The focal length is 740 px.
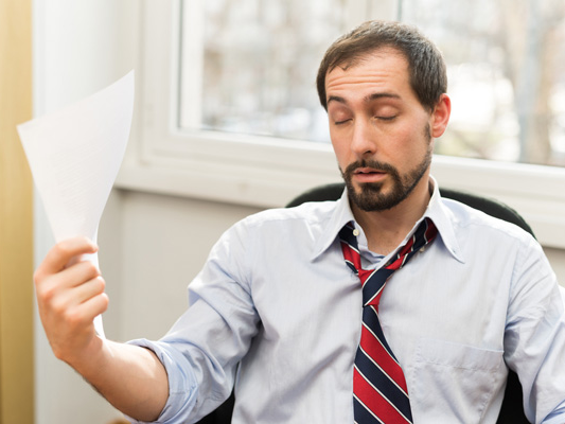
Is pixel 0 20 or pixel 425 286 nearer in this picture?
pixel 425 286

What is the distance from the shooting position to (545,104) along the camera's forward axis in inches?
72.6

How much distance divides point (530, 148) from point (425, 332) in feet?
2.81

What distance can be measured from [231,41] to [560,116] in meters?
0.97

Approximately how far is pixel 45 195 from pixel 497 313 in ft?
2.43

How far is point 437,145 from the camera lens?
1.96 meters

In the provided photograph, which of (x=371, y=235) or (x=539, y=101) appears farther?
(x=539, y=101)

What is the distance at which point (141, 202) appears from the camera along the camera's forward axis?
2259 mm

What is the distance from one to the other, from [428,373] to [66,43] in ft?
4.65

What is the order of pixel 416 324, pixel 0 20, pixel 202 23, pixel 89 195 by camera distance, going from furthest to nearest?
1. pixel 202 23
2. pixel 0 20
3. pixel 416 324
4. pixel 89 195

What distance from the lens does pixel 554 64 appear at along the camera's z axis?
5.97 ft

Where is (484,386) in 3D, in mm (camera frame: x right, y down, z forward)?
(324, 279, 1192)

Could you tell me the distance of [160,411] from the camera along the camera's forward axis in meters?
1.12

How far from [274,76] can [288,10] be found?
0.20 meters

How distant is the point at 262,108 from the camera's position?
2216mm

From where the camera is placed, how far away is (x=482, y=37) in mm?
1885

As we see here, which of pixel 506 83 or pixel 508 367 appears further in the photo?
pixel 506 83

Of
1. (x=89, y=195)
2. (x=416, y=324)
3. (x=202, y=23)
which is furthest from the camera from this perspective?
(x=202, y=23)

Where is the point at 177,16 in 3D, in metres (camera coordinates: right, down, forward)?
(-0.31, -0.58, 2.20)

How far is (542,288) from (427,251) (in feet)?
0.62

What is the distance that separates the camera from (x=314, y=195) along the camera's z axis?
144 cm

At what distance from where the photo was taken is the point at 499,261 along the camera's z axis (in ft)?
3.99

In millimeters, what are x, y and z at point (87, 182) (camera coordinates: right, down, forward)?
(-208, -31, 787)
